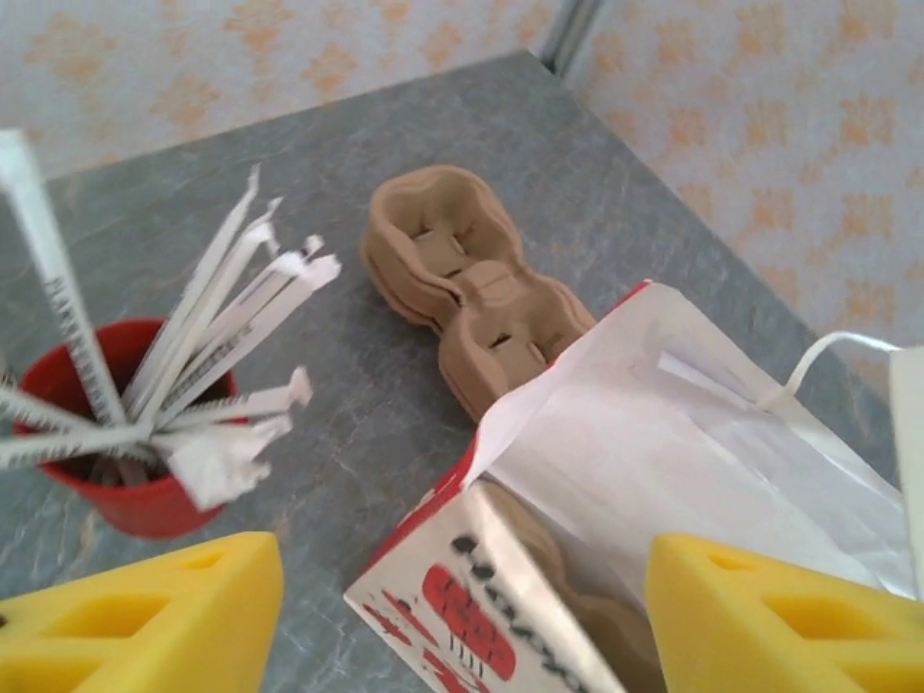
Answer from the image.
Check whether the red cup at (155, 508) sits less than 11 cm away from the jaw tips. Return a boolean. false
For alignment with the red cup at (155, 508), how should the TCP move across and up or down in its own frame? left: 16.2 cm, down: 13.4 cm
